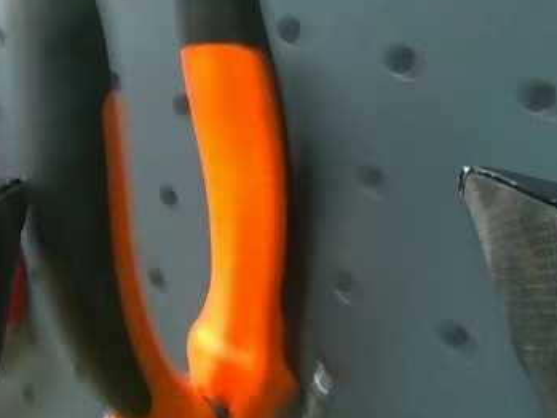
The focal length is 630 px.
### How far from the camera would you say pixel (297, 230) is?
From the lens, pixel (297, 230) is about 14.4cm away.

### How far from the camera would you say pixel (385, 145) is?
From the lens, pixel (385, 145) is about 12.9cm away.

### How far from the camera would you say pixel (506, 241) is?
From the lens, pixel (506, 241) is about 9.7cm away.

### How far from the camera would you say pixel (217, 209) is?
From the lens, pixel (217, 209) is about 13.6cm away.

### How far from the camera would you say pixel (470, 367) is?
From the lens, pixel (470, 367) is about 13.2cm away.

